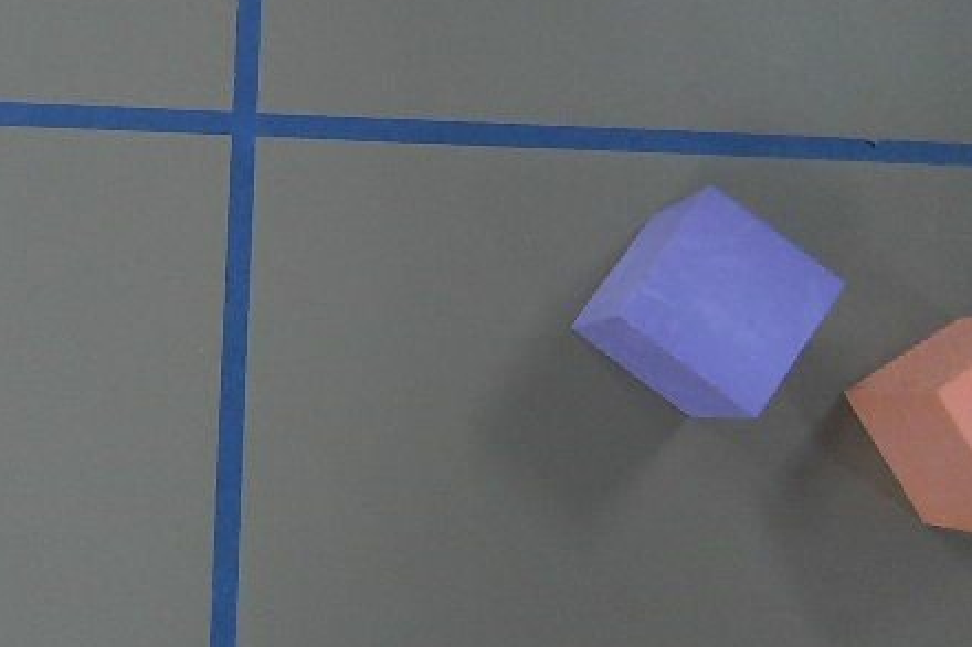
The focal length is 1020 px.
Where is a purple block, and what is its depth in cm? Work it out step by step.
Position in the image: (710, 305)
Opposite edges: (631, 248), (791, 366)
Size in the image = sqrt((791 - 631)**2 + (366 - 248)**2) = 199 px
True size ~ 7.1 cm
Distance = focal length * true size / size in the image = 1020 * 7.1 / 199 = 36.4 cm
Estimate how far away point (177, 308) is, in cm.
40.7
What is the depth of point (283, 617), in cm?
39.6
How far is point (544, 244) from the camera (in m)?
0.42
